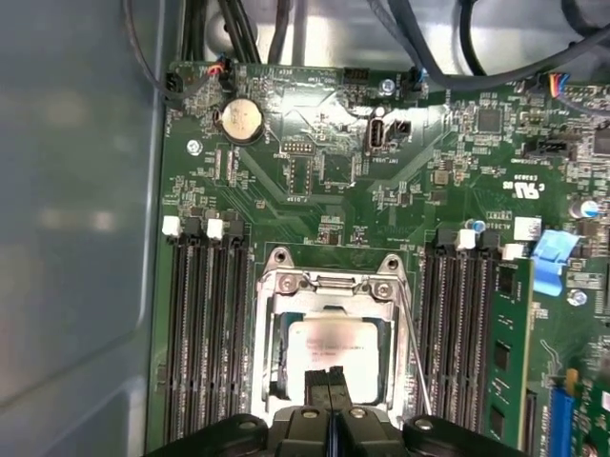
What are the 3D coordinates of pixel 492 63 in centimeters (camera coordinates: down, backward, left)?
(-9.0, -20.0, -10.1)

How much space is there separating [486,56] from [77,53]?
0.629 feet

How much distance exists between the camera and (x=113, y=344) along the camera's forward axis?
0.520 feet

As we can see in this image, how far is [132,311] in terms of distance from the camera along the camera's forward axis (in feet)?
0.565

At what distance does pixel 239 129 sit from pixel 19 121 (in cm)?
9.6

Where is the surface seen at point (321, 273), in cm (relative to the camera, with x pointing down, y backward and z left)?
(2.0, -18.3, -0.9)

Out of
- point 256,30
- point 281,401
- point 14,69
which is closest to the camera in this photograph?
point 14,69

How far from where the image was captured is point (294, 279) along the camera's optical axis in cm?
18.2

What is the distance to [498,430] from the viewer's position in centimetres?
16.8

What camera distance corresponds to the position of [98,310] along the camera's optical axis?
0.478 feet

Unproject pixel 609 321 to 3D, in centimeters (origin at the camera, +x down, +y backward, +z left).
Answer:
(4.4, -18.6, -15.2)

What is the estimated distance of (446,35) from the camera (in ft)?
0.658

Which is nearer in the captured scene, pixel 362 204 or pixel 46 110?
pixel 46 110

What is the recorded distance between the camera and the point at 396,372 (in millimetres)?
185

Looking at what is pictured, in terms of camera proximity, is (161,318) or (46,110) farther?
(161,318)

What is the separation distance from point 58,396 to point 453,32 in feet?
0.789

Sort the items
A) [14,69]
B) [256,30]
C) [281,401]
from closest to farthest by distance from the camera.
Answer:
[14,69]
[281,401]
[256,30]

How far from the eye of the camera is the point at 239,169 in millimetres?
189

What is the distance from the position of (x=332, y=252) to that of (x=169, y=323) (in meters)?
0.087

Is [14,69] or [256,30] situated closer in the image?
[14,69]

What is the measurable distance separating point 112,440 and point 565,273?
0.228 metres

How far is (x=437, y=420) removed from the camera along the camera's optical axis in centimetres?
10.6

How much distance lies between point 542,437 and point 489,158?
141 millimetres
